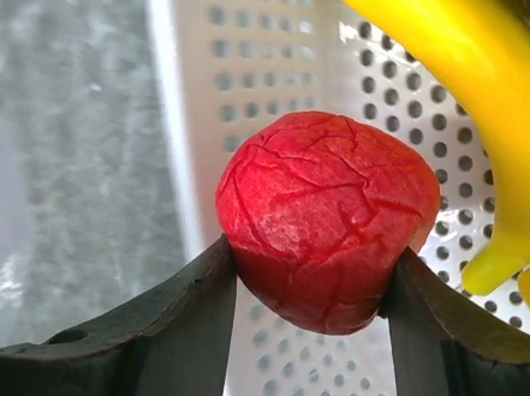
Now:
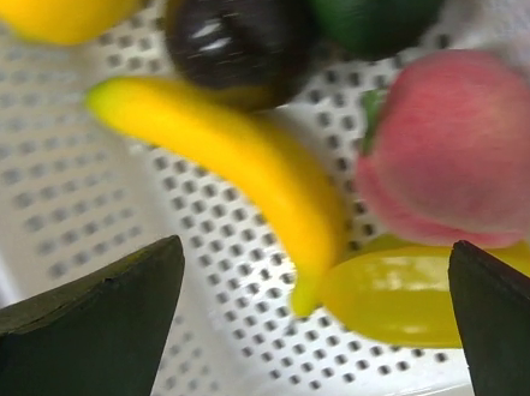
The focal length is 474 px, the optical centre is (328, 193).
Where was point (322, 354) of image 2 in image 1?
hidden
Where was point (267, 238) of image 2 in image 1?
[464, 189]
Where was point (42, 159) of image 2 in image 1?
[251, 6]
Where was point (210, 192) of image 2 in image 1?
[412, 112]
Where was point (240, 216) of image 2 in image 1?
[441, 153]
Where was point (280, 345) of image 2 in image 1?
hidden
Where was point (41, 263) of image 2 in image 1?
[219, 133]
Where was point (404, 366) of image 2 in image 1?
out of view
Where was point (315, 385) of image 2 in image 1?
hidden
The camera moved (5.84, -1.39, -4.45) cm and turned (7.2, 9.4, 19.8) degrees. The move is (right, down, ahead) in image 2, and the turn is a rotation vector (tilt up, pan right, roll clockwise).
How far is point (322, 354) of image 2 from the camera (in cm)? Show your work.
Same point in image 1: hidden, so can't triangulate
Depth ≈ 26.5 cm
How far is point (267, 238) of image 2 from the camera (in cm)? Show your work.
Same point in image 1: (464, 189)
Lens distortion: small
With the camera's turn undone = (464, 189) rotated by (-7.2, -9.4, -19.8) degrees = (385, 215)
Parallax in x = 385 - 267 = 118 px
Pixels from centre = 385 - 328 = 57 px
Depth = (focal length × move right - pixels from centre × move ahead) / parallax = (474 × 5.84 - 57 × (-4.45)) / 118 = (2768.16 - (-253.65)) / 118 = 3021.81 / 118 = 25.6 cm
